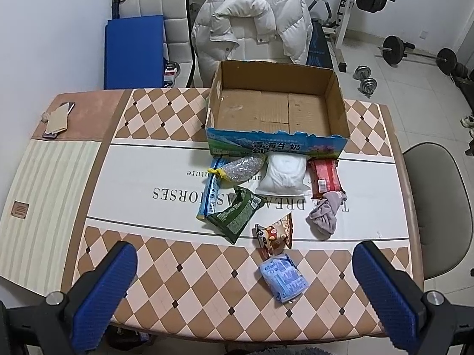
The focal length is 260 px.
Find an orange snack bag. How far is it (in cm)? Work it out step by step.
Position in the image: (274, 234)
Edge pixels: (258, 242), (293, 230)
Size in pixels = sqrt((293 - 258)^2 + (242 - 230)^2) = 37 px
Actual size ≈ 7.5 cm
Distance from the camera = focal length * actual size / size in pixels = 260 * 7.5 / 37 = 52.7 cm
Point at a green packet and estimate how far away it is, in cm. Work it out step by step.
Position in the image: (235, 215)
Edge pixels: (220, 230), (250, 191)
Size in pixels = sqrt((250 - 220)^2 + (230 - 191)^2) = 49 px
Actual size ≈ 10.8 cm
Distance from the camera = focal length * actual size / size in pixels = 260 * 10.8 / 49 = 57.3 cm
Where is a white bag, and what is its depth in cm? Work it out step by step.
Position in the image: (283, 177)
Edge pixels: (281, 196), (286, 153)
Size in pixels = sqrt((286 - 281)^2 + (196 - 153)^2) = 43 px
Actual size ≈ 9.9 cm
Distance from the camera = focal length * actual size / size in pixels = 260 * 9.9 / 43 = 59.9 cm
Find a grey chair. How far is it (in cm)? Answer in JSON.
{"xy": [440, 204], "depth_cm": 51.8}
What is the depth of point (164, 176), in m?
0.616
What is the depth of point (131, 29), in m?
1.031
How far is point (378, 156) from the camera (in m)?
0.661
